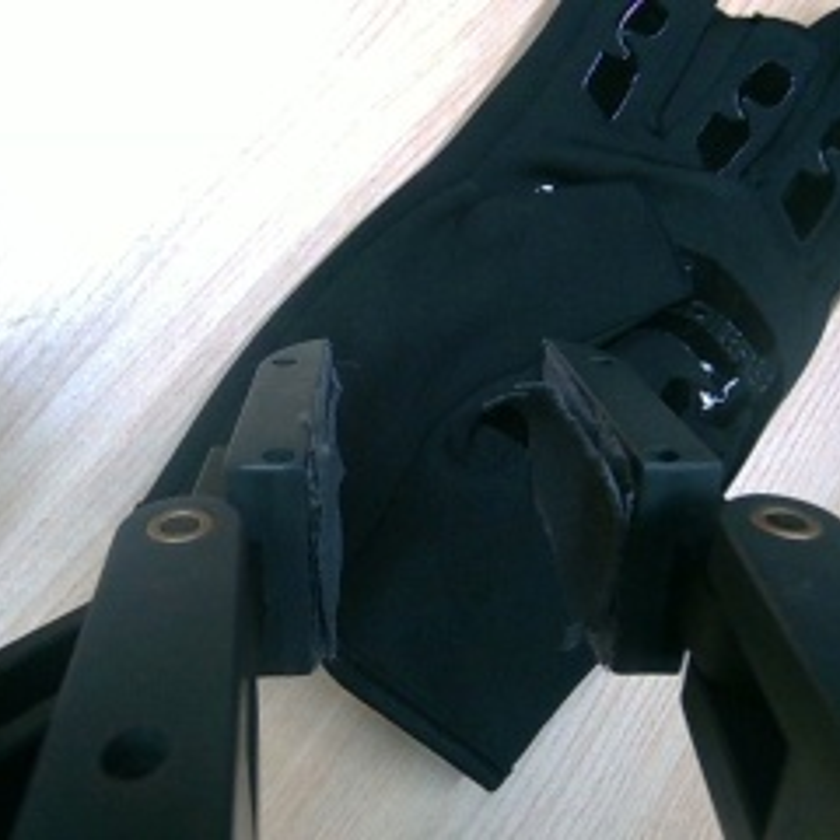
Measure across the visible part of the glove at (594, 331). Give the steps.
Actual size ≈ 9.5 cm
Edges: (401, 190), (748, 445)
Size in the image = √((748 − 401)² + (445 − 190)²) = 431 px
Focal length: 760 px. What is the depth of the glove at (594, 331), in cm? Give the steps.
Depth = focal length × actual size ÷ size in the image = 760 × 9.5 ÷ 431 = 16.8 cm
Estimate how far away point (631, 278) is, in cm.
16.4
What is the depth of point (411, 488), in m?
0.145
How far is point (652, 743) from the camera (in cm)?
16.4
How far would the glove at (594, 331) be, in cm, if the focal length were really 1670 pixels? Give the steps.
Depth = focal length × actual size ÷ size in the image = 1670 × 9.5 ÷ 431 = 36.8 cm
